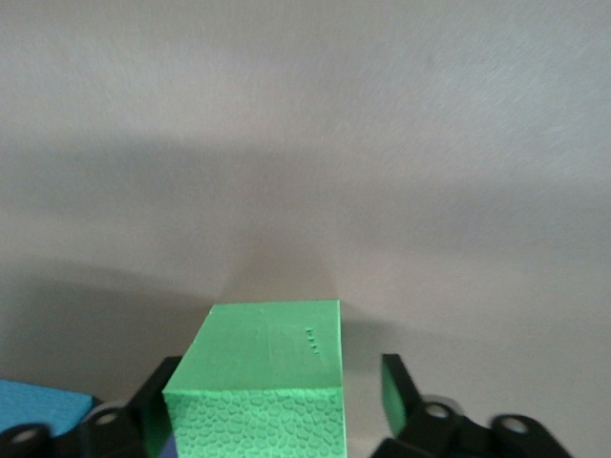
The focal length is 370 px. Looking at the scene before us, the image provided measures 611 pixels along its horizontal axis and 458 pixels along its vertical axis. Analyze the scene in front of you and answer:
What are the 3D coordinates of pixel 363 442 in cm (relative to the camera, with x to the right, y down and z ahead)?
(2.9, 11.3, 19.5)

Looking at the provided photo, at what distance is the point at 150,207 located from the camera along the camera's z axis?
16.6cm

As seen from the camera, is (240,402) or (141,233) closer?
(240,402)

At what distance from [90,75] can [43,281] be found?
101 mm

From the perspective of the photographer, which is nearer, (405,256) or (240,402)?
(240,402)

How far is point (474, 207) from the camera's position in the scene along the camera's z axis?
0.16m

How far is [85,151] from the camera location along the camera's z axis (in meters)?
0.16

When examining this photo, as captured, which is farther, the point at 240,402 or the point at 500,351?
the point at 500,351

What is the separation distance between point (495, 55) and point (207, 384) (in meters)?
0.17

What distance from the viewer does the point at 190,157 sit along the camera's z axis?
0.16m

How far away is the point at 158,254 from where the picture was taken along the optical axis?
0.564 feet

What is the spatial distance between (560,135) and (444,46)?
61mm

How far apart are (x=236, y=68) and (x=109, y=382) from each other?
0.17m

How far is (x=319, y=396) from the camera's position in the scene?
12.1cm

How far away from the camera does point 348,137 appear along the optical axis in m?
0.15

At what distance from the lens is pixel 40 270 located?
177mm

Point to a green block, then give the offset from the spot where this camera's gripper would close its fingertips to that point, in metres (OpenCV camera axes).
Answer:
(257, 381), offset (-0.007, -0.008, -0.038)

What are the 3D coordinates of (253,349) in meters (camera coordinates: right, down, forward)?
(-0.021, 0.047, 0.145)
